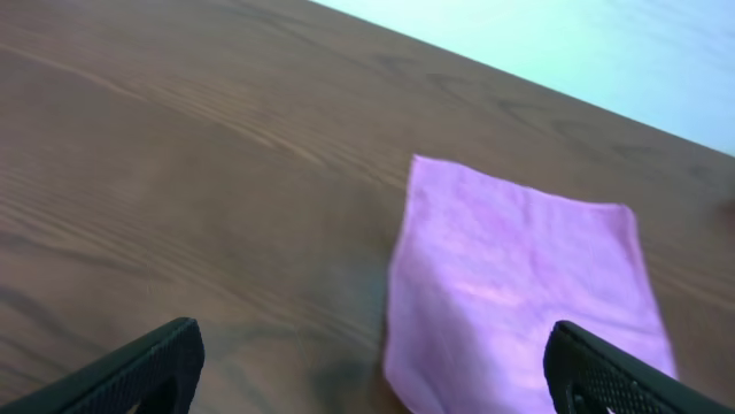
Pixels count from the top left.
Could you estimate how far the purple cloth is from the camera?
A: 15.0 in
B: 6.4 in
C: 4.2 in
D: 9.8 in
A
